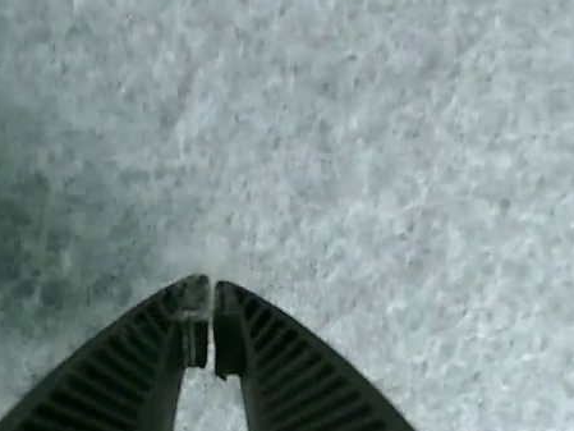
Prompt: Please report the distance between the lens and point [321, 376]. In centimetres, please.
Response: I'd estimate 10.1 cm.

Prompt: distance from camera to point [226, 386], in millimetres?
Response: Roughly 159 mm.

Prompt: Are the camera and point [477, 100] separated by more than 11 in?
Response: no

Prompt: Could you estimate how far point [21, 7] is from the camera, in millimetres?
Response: It's roughly 152 mm from the lens.

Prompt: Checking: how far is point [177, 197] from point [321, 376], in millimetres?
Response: My estimate is 74 mm.

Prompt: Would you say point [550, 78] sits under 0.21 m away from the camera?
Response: yes

